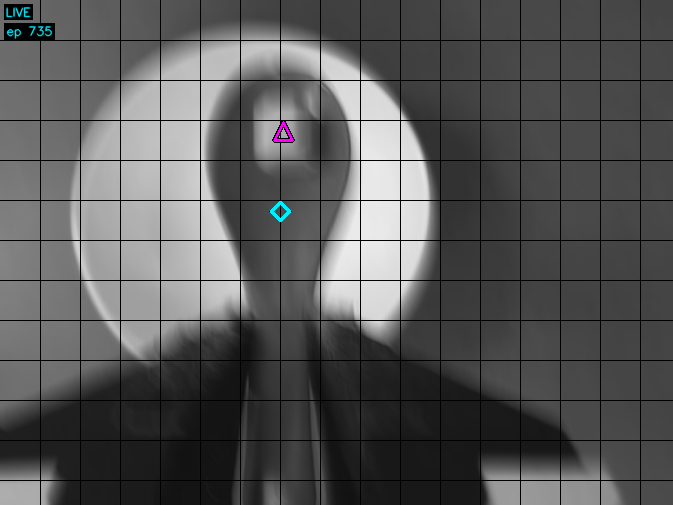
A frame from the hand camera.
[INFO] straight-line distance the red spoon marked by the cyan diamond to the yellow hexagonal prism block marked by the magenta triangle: 0.6 in
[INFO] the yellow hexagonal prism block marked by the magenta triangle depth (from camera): 6.0 in
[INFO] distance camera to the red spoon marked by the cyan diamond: 6.1 in
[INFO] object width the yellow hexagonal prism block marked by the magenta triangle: 0.5 in
